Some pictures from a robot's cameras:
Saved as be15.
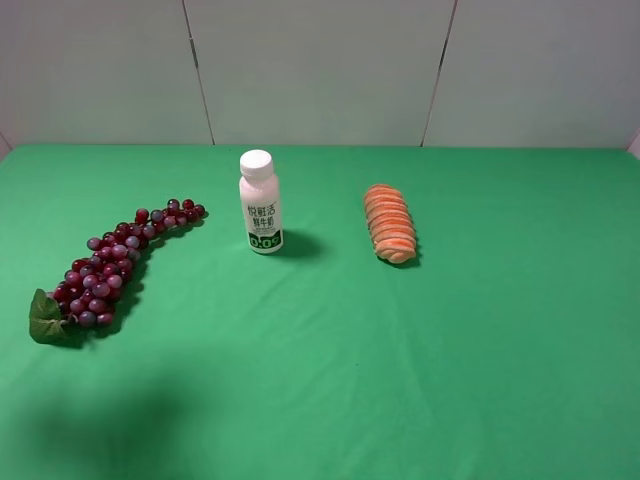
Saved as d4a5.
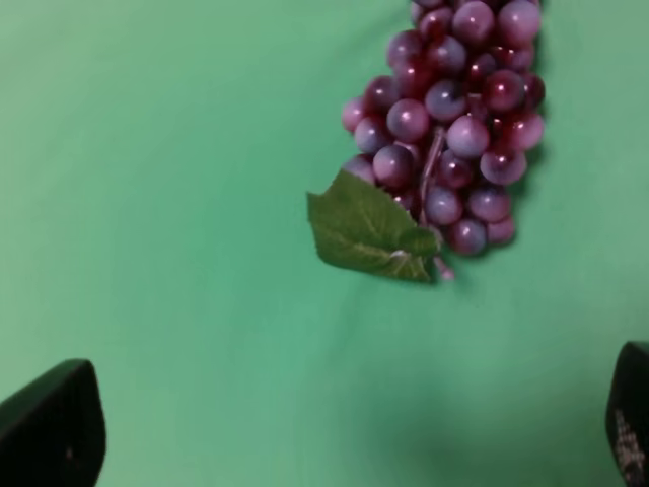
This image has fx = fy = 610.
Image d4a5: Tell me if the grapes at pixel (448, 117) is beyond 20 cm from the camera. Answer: Yes
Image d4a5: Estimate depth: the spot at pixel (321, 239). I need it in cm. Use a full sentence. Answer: Seen from the camera, the spot at pixel (321, 239) lies at a depth of 30 cm.
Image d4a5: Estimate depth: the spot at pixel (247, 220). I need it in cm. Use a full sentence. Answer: The camera is separated from the spot at pixel (247, 220) by 32 cm.
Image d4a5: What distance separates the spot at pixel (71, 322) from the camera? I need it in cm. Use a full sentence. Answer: From the look of it, the spot at pixel (71, 322) is 32 cm from the camera.
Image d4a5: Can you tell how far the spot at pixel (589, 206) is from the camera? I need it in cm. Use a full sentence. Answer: The spot at pixel (589, 206) is at a depth of 32 cm.
